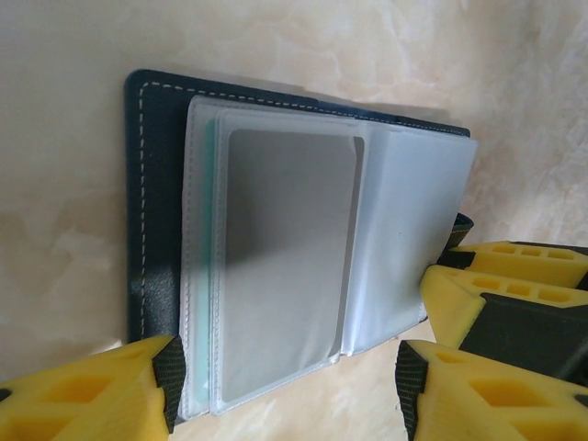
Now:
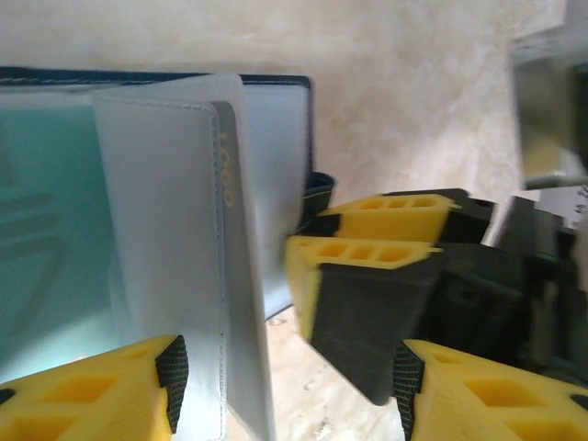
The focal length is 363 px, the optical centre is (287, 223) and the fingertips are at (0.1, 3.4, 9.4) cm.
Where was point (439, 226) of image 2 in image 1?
[578, 278]
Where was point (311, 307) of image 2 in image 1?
[465, 328]
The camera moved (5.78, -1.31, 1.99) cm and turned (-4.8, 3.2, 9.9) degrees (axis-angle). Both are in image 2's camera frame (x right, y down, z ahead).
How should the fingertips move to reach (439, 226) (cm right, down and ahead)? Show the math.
Match in image 1: (578, 278)
Lens distortion: small
Corrected for the turn = (578, 278) rotated by (4.8, -3.2, -9.9) degrees = (548, 199)
Shift in x = 548 − 439 = 109 px
Pixels from centre = 548 − 287 = 261 px
Depth = (focal length × move right − pixels from centre × move ahead) / shift = (363 × 5.78 − 261 × 1.99) / 109 = (2098.14 − 519.39) / 109 = 1578.75 / 109 = 14.5 cm
Right of the camera = (x − centre x) × depth / focal length = (439 − 287) × 14.5 / 363 = 6.1 cm
Down from the camera = (y − centre y) × depth / focal length = (226 − 223) × 14.5 / 363 = 0.1 cm
Offset = (right, down, depth) − fingertips = (6.1, 0.1, 14.5) − (0.1, 3.4, 9.4) = (6.0, -3.3, 5.1) cm
Between the fingers? no
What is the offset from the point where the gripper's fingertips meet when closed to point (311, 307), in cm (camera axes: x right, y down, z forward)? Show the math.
Match in image 1: (465, 328)
Lens distortion: small
Corrected for the turn = (465, 328) rotated by (4.8, -3.2, -9.9) degrees = (450, 265)
Shift in x = 450 − 311 = 139 px
Pixels from centre = 450 − 287 = 163 px
Depth = (focal length × move right − pixels from centre × move ahead) / shift = (363 × 5.78 − 163 × 1.99) / 139 = (2098.14 − 324.37) / 139 = 1773.77 / 139 = 12.8 cm
Right of the camera = (x − centre x) × depth / focal length = (311 − 287) × 12.8 / 363 = 0.8 cm
Down from the camera = (y − centre y) × depth / focal length = (307 − 223) × 12.8 / 363 = 3.0 cm
Offset = (right, down, depth) − fingertips = (0.8, 3.0, 12.8) − (0.1, 3.4, 9.4) = (0.7, -0.4, 3.4) cm
Between the fingers? no
